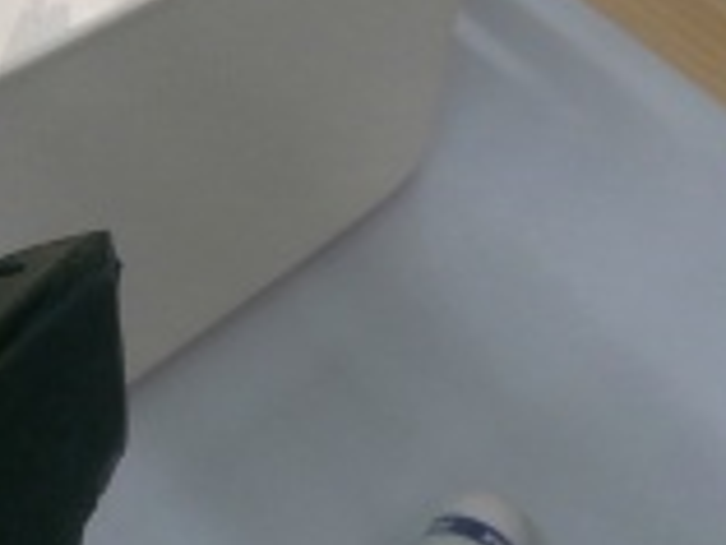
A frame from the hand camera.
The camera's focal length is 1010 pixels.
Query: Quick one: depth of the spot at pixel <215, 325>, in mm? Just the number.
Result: 306
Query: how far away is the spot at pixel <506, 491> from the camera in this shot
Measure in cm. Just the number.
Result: 28.4
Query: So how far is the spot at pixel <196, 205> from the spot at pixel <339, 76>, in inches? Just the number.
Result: 1.8
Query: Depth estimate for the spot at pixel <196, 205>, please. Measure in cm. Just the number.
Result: 23.6
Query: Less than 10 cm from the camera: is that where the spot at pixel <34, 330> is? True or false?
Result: true
